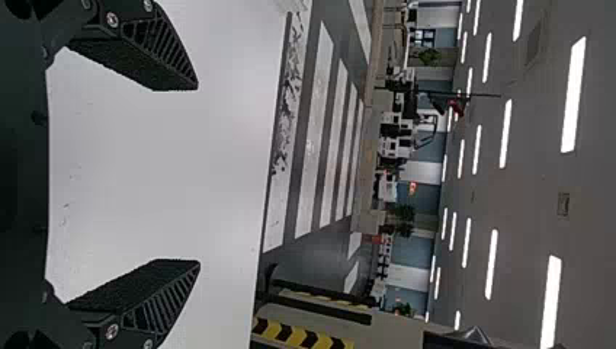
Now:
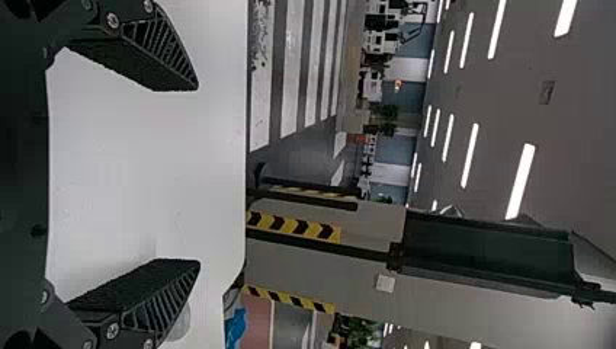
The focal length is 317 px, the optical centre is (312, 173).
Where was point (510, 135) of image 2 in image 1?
[534, 245]
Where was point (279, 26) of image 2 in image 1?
[300, 136]
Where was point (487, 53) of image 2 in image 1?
[498, 162]
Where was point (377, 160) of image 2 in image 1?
[393, 262]
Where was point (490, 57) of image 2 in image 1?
[501, 166]
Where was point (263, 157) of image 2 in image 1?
[276, 258]
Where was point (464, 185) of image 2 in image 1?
[488, 295]
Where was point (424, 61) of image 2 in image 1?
[438, 166]
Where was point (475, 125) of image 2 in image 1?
[494, 231]
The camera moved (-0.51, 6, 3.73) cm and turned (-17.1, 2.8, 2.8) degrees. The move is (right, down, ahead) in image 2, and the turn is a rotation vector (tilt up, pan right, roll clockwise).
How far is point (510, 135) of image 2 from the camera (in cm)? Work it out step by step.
Same point in image 1: (534, 245)
Lens distortion: small
Without the rotation = (534, 245) rotated by (17.1, -2.8, -2.8) degrees = (509, 138)
Disparity in y = 138 - 135 = 3 px, too small to triangulate
Depth by eye ≈ 427.1 cm
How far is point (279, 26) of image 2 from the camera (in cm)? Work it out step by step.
Same point in image 1: (300, 136)
Lens distortion: small
Without the rotation = (300, 136) rotated by (17.1, -2.8, -2.8) degrees = (278, 34)
Disparity in y = 34 - 26 = 8 px, too small to triangulate
Depth by eye ≈ 274.1 cm
